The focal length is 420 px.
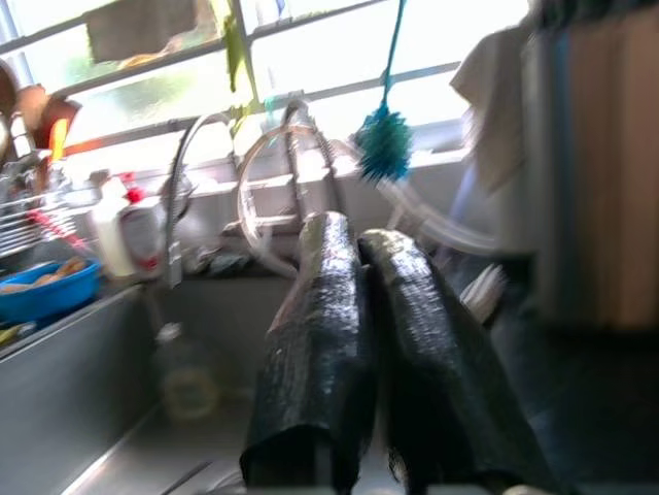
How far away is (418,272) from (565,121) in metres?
0.295

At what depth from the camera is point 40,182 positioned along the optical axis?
0.773m

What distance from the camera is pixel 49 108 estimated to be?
2.545ft

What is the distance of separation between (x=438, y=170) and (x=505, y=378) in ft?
1.730

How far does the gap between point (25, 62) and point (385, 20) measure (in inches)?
28.74

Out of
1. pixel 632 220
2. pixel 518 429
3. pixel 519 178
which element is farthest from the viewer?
pixel 519 178

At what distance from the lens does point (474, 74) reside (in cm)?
42.7

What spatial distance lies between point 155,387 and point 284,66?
0.607m

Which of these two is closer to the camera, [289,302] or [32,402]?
[289,302]

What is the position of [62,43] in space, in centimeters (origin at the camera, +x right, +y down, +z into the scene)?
(-51.5, -37.3, 77.9)

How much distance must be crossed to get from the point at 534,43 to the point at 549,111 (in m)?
0.054

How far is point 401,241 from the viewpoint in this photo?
0.086 m

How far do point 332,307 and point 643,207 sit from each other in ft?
1.052

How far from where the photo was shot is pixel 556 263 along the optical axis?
13.08 inches

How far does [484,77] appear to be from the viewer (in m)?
0.419

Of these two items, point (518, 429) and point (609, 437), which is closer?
point (518, 429)

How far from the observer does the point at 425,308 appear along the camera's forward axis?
0.211ft

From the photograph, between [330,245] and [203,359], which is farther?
[203,359]

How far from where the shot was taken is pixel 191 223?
752 millimetres

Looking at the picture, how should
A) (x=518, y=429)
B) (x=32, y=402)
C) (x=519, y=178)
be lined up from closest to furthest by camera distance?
(x=518, y=429) → (x=519, y=178) → (x=32, y=402)

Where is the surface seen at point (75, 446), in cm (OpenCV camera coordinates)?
(-37.7, 30.8, 59.6)

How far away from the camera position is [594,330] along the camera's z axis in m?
0.326

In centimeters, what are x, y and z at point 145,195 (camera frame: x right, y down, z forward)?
(-33.5, -7.8, 74.0)
